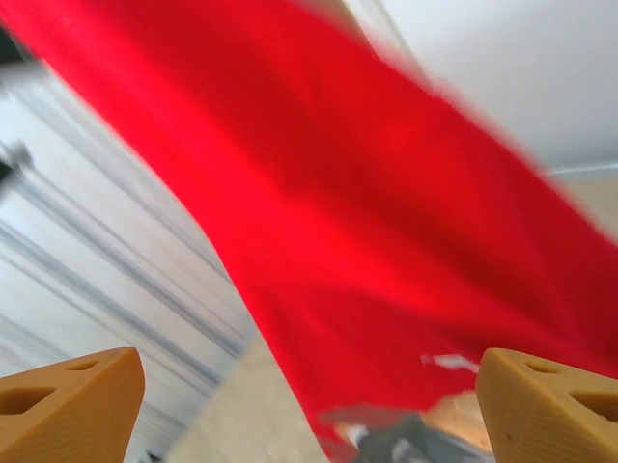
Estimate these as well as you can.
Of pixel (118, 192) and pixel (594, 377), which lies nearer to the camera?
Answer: The closer one is pixel (594, 377).
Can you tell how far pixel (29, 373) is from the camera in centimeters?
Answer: Estimated at 7.7 cm.
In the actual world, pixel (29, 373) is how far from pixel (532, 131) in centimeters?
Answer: Best guess: 72.0 cm.
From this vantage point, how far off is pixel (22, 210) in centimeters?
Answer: 63.1 cm from the camera.
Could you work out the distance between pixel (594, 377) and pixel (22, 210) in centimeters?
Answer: Estimated: 77.3 cm.
